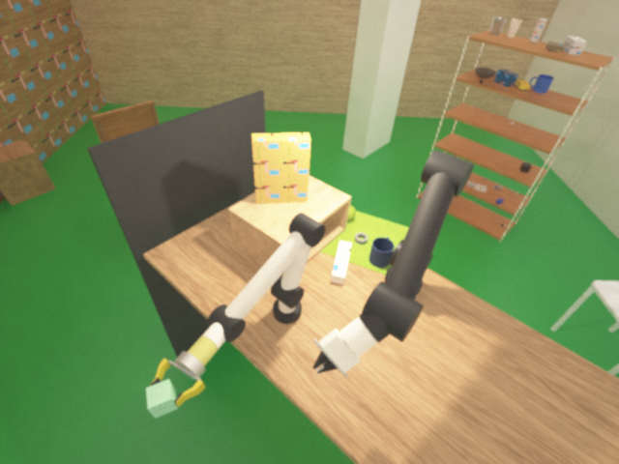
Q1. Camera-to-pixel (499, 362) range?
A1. approximately 105 centimeters

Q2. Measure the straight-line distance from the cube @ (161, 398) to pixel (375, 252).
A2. approximately 82 centimeters

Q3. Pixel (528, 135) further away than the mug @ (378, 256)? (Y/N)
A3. Y

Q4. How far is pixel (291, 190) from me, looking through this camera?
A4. approximately 126 centimeters

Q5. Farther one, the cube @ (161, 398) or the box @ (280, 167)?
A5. the box

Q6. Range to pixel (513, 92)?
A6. approximately 231 centimeters

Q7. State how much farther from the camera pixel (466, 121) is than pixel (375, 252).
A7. approximately 129 centimeters

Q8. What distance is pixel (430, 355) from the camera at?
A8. approximately 106 centimeters

